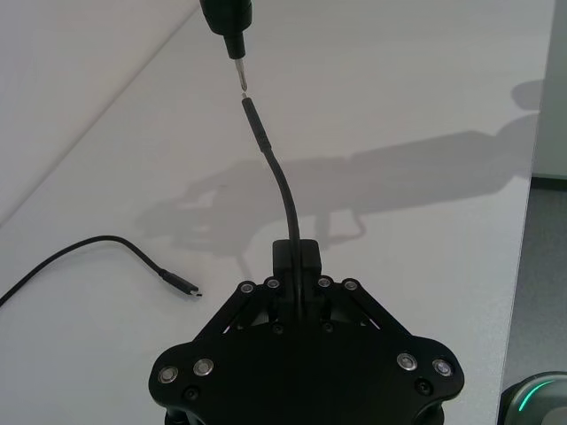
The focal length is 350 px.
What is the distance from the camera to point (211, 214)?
31.1 cm

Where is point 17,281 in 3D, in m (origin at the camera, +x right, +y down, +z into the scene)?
(-0.249, 0.063, 0.323)

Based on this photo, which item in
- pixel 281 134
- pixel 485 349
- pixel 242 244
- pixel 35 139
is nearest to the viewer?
pixel 485 349

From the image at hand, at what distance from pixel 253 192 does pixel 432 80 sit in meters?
0.220

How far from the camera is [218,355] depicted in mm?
107

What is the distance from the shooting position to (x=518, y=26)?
387mm

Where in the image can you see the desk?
[399, 106]

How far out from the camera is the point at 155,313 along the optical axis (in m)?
0.263

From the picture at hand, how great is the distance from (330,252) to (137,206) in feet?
0.653

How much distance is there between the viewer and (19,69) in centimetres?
41.3

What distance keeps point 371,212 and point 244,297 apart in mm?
160

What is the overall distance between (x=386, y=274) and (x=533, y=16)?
0.373 meters

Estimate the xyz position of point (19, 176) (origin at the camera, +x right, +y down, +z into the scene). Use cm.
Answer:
(-32.4, -4.6, 42.6)

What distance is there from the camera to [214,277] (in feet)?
0.886

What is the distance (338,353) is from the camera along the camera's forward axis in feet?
0.348

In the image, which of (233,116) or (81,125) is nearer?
(233,116)

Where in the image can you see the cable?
[285, 195]

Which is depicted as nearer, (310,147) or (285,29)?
(310,147)

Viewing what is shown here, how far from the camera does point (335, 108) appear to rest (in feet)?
1.185
